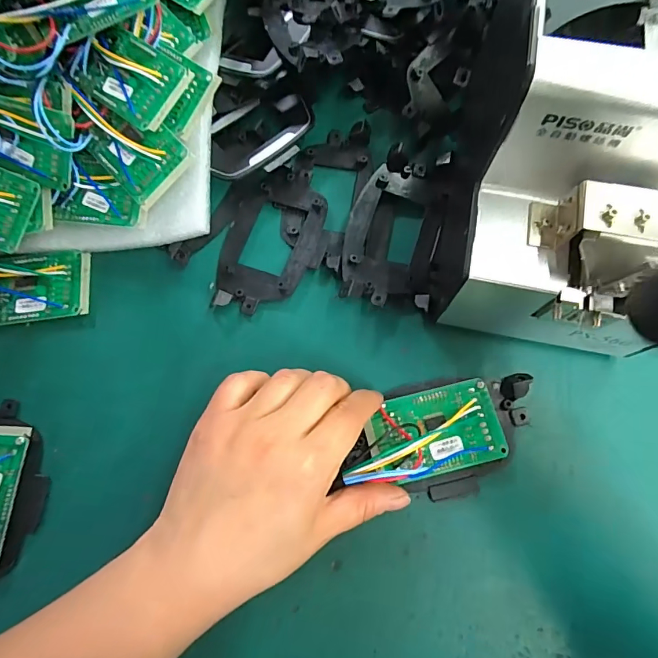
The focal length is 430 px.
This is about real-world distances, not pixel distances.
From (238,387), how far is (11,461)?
0.153 metres

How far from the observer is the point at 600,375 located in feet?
0.911

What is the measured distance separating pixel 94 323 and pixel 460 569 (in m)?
0.281

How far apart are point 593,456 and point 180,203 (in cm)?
31.2

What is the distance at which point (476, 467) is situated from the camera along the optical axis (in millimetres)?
261

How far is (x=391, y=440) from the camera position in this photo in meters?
0.260

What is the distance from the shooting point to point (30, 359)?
0.949 feet

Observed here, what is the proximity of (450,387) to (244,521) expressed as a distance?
14.7 cm

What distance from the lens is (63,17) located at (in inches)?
10.72

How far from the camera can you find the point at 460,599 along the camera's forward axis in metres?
0.245

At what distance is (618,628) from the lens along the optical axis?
0.240 meters

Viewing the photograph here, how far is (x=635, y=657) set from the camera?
23.7 centimetres

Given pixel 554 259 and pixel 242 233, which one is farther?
pixel 242 233

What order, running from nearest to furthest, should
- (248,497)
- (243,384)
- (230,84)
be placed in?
1. (248,497)
2. (243,384)
3. (230,84)

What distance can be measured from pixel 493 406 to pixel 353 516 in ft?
0.361

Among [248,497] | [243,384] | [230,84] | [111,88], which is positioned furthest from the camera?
[230,84]

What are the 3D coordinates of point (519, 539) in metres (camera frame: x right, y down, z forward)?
(0.112, 0.124, 0.253)

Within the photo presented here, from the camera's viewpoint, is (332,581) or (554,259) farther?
(332,581)

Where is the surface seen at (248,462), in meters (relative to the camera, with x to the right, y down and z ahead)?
(-0.038, 0.063, 0.205)

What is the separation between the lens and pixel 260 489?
20.0 centimetres

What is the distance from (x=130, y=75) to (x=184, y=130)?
4.4 centimetres

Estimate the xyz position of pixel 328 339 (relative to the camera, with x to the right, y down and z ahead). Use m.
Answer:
(-0.001, 0.007, 0.292)

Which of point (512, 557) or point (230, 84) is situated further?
point (230, 84)
